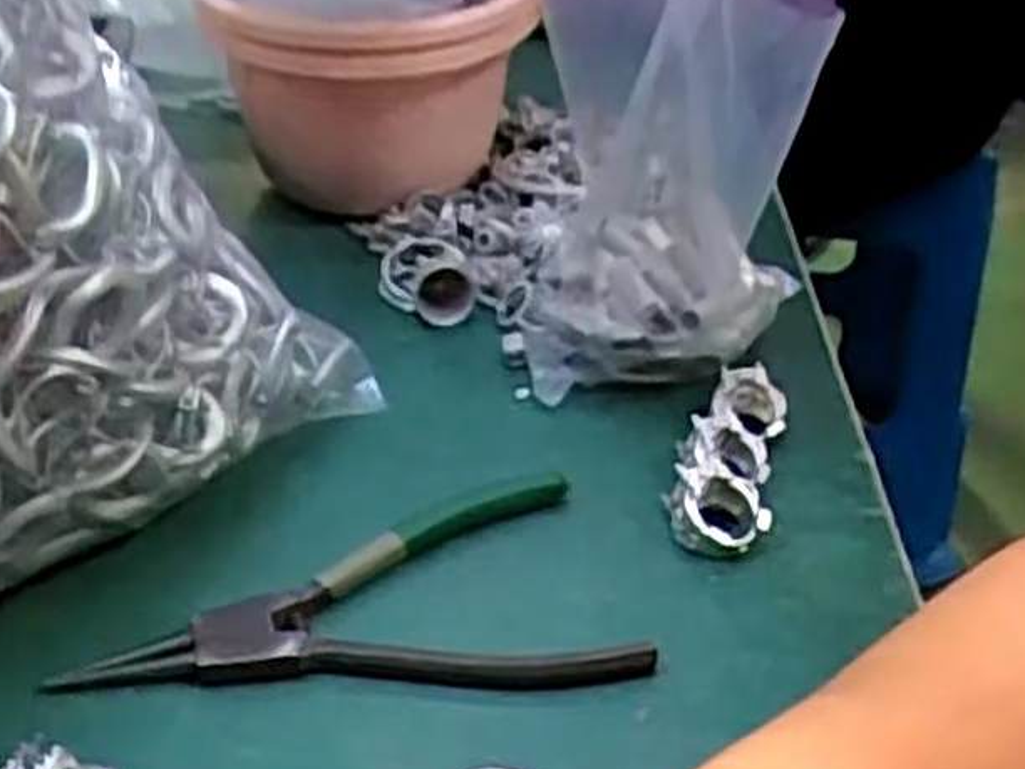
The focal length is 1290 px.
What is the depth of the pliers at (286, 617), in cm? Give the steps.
Edge pixels: (65, 674), (654, 674)
Actual size across the line of sight ≈ 18.0 cm
Size in the image = 654 - 65 = 589 px
Distance = focal length · actual size / size in the image = 1290 · 18.0 / 589 = 39.4 cm
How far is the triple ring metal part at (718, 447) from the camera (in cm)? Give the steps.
Edge pixels: (741, 365), (713, 558)
Actual size across the line of sight ≈ 6.6 cm
Size in the image = √((741 - 713)² + (558 - 365)²) = 195 px
Distance = focal length · actual size / size in the image = 1290 · 6.6 / 195 = 43.7 cm
